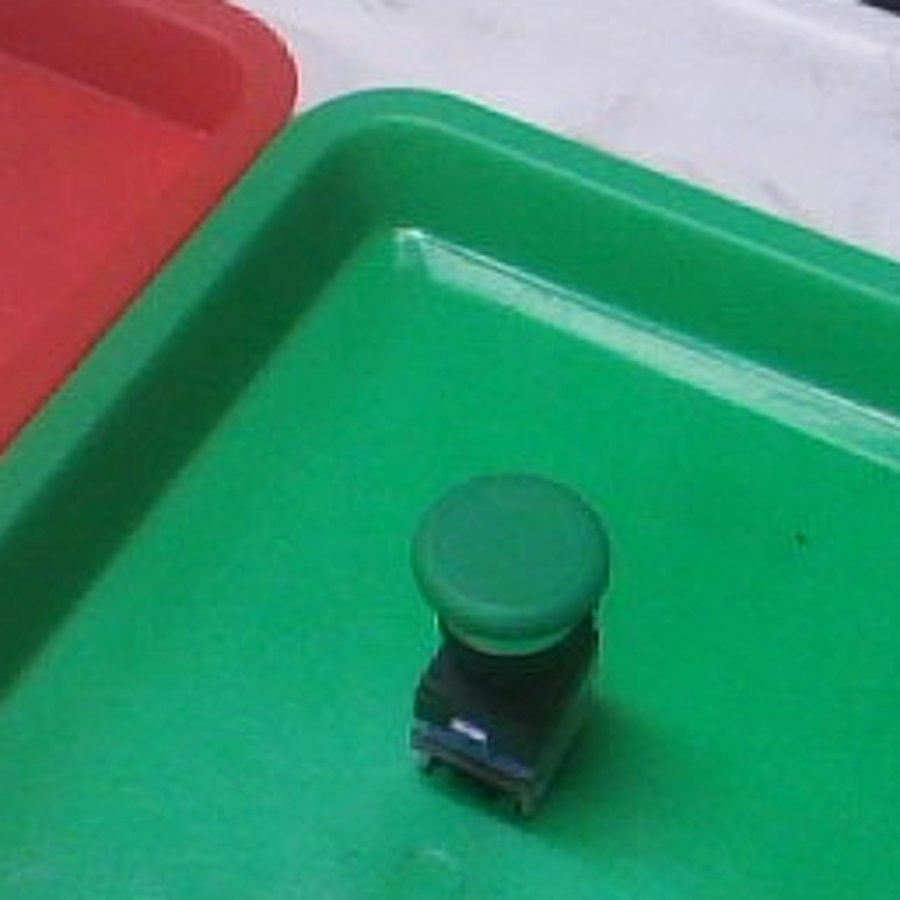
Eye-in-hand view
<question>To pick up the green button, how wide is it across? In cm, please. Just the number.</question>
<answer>3.7</answer>
